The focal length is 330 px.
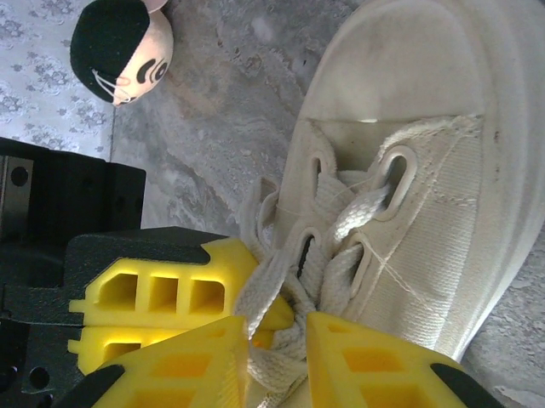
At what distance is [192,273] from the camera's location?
0.10 meters

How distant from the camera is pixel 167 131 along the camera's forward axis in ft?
1.27

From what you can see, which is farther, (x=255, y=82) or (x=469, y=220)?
(x=255, y=82)

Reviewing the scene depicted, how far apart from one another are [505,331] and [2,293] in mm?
164

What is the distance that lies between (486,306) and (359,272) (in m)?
0.04

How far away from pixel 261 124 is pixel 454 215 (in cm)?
17.4

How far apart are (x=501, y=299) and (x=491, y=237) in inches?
2.08

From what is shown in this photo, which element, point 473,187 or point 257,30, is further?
point 257,30

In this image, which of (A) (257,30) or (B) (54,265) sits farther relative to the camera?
(A) (257,30)

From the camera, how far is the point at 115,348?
9.6 centimetres

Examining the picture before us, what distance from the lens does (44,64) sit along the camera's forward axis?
0.56 m

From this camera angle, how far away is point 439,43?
0.09 m

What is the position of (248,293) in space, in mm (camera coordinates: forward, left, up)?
(100, 8, -27)

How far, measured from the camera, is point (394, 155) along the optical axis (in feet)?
0.32

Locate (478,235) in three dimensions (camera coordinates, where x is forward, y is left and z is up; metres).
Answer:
(0.085, -0.052, -0.008)

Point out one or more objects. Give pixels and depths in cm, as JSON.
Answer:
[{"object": "shoe", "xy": [426, 171], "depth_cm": 9.0}]

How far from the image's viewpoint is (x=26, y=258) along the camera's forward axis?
9.3cm

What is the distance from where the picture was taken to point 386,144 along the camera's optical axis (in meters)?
0.10
